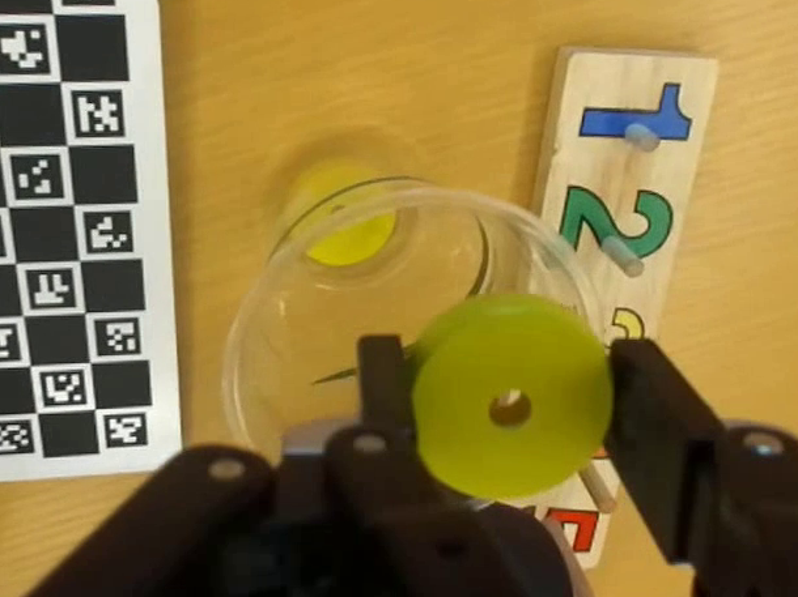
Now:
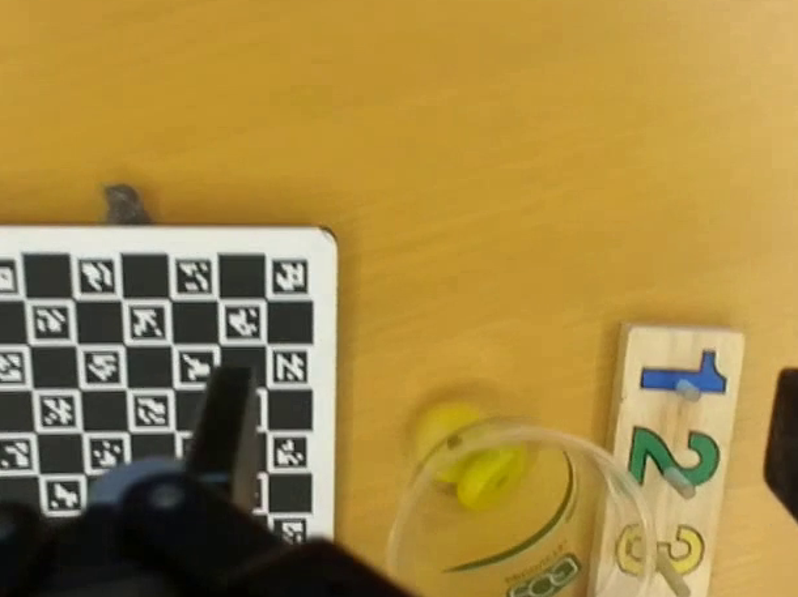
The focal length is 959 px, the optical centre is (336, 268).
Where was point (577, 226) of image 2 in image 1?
out of view
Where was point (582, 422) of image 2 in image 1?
[503, 179]
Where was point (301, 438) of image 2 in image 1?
[122, 213]
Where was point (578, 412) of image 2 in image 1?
[498, 166]
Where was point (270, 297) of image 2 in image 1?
[58, 9]
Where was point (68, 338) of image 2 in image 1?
out of view
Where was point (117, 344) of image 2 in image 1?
out of view
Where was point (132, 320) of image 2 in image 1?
out of view
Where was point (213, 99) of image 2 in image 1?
out of view
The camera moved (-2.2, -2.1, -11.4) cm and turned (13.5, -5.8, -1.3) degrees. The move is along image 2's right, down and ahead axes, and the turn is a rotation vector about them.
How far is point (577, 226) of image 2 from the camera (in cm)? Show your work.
Match in image 1: out of view, so can't triangulate
Estimated depth: about 42.0 cm
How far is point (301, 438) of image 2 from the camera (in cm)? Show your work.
Match in image 1: (122, 213)
Lens distortion: small
Without the rotation = (122, 213) rotated by (-13.5, 5.8, 1.3) degrees = (219, 436)
Disparity in x = 219 - 301 = -82 px
Pixels from centre = 219 - 336 = -117 px
Depth = (focal length * move right - pixels from centre * move ahead) / disparity = (959 * (-2.2) - (-117) * (-11.4)) / (-82) = (-2109.8 - 1333.8) / (-82) = -3443.6 / (-82) = 42.0 cm
